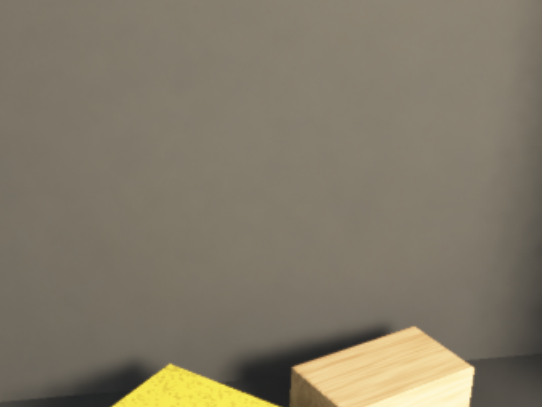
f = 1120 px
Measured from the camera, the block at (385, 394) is 53 centimetres away.
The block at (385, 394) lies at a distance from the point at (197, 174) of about 14 centimetres.
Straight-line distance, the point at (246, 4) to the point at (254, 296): 16 centimetres.
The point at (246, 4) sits 51 centimetres from the camera.
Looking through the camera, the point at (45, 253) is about 55 centimetres away.
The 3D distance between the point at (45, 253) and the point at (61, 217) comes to 2 centimetres.
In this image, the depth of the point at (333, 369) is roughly 55 centimetres.
